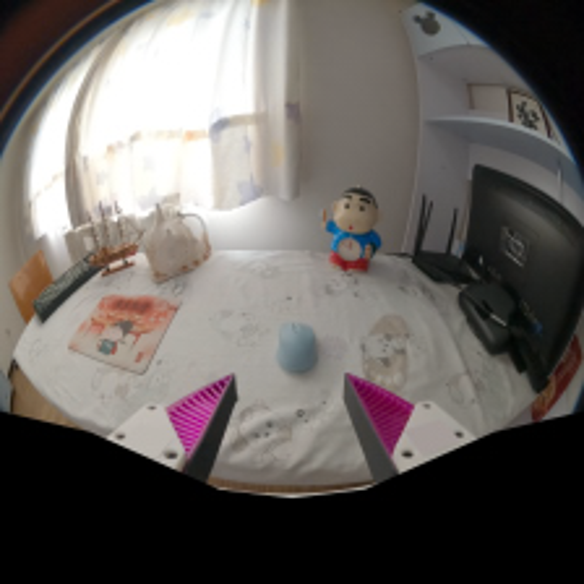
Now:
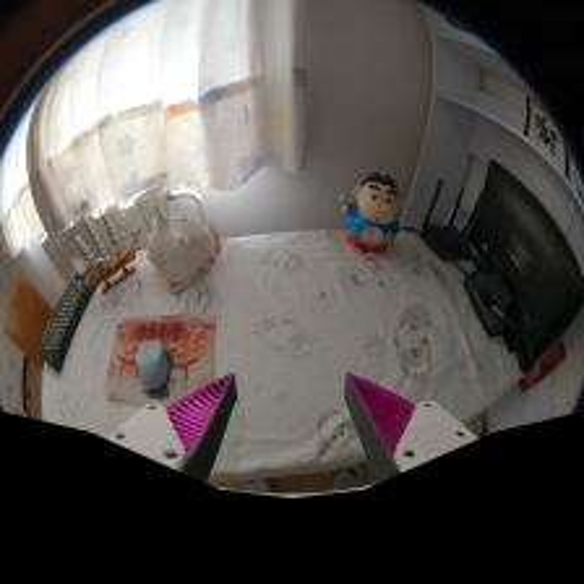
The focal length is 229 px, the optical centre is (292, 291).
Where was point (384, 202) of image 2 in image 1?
[357, 209]
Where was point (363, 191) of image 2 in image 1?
[340, 203]
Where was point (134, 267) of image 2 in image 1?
[133, 261]
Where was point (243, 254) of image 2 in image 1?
[226, 262]
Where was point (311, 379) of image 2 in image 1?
[249, 366]
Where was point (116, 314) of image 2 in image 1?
[104, 290]
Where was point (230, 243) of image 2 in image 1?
[219, 254]
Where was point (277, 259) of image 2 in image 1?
[255, 268]
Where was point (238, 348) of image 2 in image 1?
[189, 327]
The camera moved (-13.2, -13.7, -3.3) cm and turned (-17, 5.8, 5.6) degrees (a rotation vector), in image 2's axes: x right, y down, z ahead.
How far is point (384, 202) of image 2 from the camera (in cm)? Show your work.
In image 1: (357, 209)
Lens distortion: too large to triangulate
Estimated depth ≈ 46.0 cm
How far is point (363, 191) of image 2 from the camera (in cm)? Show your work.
In image 1: (340, 203)
Lens distortion: too large to triangulate
Estimated depth ≈ 48.6 cm
